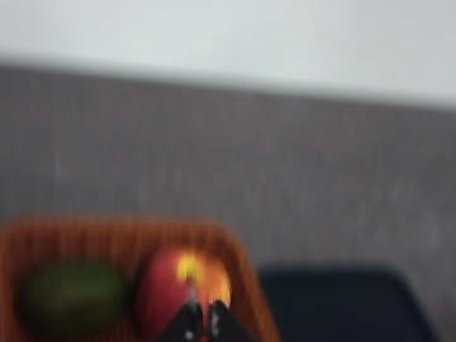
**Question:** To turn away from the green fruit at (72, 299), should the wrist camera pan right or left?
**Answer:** right

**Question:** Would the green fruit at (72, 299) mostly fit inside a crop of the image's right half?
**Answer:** no

